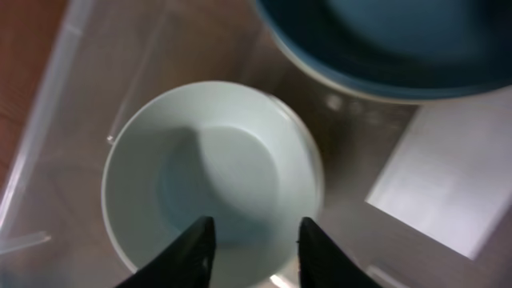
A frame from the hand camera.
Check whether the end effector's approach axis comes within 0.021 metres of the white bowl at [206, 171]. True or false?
false

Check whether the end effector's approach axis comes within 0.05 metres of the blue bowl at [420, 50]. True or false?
false

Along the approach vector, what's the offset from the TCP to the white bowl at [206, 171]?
7.7 centimetres

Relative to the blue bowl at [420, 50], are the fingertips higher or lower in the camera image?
lower

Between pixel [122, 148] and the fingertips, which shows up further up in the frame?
pixel [122, 148]

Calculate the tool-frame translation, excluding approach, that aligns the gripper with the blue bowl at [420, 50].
right by 9.4 centimetres, up by 5.8 centimetres

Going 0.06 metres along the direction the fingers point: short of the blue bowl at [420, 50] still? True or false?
true

